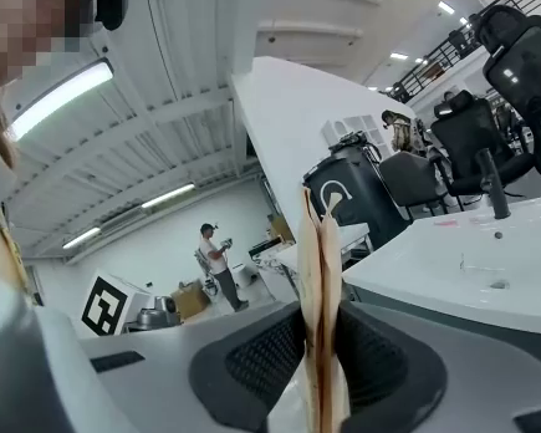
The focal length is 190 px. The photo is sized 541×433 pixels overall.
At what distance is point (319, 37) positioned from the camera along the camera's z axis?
13.224ft

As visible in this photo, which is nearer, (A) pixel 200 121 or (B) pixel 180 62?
(B) pixel 180 62

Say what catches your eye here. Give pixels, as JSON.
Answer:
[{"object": "packet", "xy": [322, 300]}]

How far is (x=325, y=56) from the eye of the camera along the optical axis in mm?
4446

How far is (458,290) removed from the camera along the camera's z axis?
7.64 inches

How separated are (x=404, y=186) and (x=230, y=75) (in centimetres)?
203.8

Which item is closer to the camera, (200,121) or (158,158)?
(200,121)

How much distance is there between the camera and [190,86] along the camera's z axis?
6.414ft

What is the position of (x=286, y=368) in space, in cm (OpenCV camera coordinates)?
(0.4, 7.9, 8.3)

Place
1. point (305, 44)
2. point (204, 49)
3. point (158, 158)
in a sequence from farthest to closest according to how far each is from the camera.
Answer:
point (305, 44) → point (158, 158) → point (204, 49)

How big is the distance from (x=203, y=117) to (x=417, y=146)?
9.867ft

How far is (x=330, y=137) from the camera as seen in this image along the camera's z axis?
103.93 inches

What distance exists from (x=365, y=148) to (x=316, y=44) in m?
5.254

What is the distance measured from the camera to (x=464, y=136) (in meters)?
0.849

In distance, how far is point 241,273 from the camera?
4.490 m

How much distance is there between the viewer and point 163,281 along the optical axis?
430.5cm

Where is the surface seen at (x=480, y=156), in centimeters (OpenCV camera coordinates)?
(47.9, -14.4, 25.1)

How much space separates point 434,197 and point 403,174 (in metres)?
0.276
